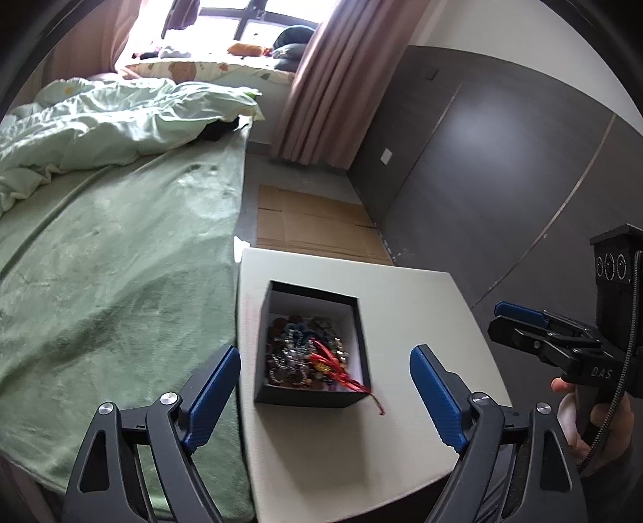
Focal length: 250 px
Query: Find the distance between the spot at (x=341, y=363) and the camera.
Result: 10.1 inches
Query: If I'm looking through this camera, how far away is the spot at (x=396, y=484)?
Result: 7.7 inches
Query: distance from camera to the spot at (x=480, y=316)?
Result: 29.7 inches
